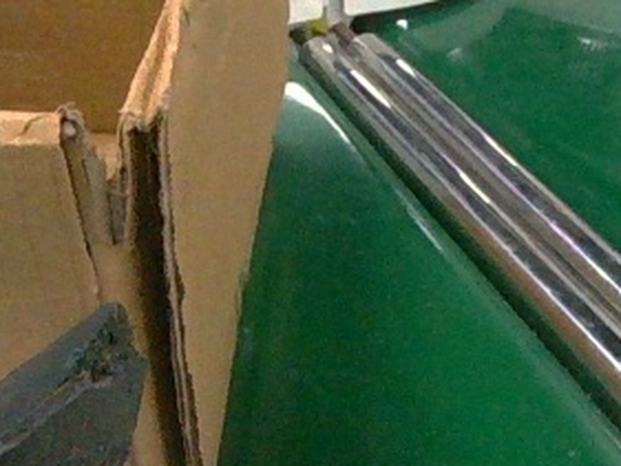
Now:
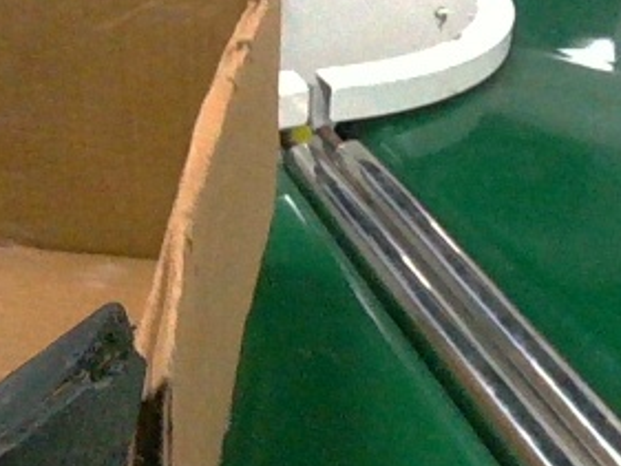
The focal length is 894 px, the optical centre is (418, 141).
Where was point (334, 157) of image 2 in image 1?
[350, 51]
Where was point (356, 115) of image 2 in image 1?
[372, 9]
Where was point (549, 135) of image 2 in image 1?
[567, 27]
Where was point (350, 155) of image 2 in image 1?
[366, 48]
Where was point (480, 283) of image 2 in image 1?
[499, 157]
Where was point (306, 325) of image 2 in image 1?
[325, 198]
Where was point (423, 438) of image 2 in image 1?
[443, 293]
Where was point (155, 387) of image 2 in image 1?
[149, 109]
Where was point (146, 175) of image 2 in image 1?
hidden
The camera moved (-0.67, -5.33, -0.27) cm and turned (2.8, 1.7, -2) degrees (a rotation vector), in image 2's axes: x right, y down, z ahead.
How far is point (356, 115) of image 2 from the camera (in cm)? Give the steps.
In image 1: (372, 9)
Lens distortion: small
Without the rotation = (372, 9) rotated by (-2.8, -1.7, 2) degrees = (350, 51)
Parallax in y = 51 − 115 = -64 px
Pixels from centre = 51 − 141 = -90 px
Depth = (focal length × move down − pixels from centre × move ahead) ÷ parallax = (894 × (-5.33) − (-90) × (-0.27)) ÷ (-64) = (-4765.02 − 24.3) ÷ (-64) = -4789.32 ÷ (-64) = 74.8 cm
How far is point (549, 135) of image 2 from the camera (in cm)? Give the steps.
In image 1: (567, 27)
Lens distortion: small
Without the rotation = (567, 27) rotated by (-2.8, -1.7, 2) degrees = (542, 76)
Parallax in y = 76 − 135 = -59 px
Pixels from centre = 76 − 141 = -65 px
Depth = (focal length × move down − pixels from centre × move ahead) ÷ parallax = (894 × (-5.33) − (-65) × (-0.27)) ÷ (-59) = (-4765.02 − 17.55) ÷ (-59) = -4782.57 ÷ (-59) = 81.1 cm
